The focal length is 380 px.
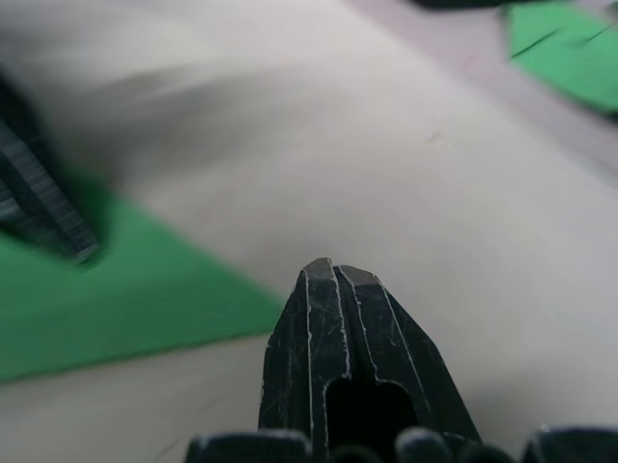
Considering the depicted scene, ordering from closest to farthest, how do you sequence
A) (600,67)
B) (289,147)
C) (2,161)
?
(2,161) → (289,147) → (600,67)

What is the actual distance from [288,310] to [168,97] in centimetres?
12.1

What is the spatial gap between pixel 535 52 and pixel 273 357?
275mm

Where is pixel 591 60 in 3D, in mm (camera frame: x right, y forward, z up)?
(178, 235, 107)

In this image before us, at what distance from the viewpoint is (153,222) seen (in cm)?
11.5

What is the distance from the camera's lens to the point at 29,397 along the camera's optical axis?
87 mm

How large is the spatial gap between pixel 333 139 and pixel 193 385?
0.362 feet

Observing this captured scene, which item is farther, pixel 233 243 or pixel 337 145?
pixel 337 145

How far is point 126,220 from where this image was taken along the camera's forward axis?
114 mm

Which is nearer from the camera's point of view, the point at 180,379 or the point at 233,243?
the point at 180,379

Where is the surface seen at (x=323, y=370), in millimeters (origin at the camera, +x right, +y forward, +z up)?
(2, 58, -22)

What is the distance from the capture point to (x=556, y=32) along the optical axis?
0.260 meters

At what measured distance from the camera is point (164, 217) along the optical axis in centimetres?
11.7

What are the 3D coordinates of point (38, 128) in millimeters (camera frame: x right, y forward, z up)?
(-69, 95, 25)

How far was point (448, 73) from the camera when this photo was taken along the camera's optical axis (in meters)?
0.223

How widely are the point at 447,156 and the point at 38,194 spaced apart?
0.151 metres

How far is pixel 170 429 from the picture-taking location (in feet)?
0.277

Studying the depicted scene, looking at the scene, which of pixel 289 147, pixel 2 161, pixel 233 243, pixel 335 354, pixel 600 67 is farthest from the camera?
pixel 600 67

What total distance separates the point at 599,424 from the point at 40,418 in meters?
0.142

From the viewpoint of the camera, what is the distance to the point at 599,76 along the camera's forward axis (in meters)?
0.223

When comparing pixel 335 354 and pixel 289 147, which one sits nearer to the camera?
pixel 335 354

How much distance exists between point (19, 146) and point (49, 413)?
0.064m

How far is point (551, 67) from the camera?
230 millimetres
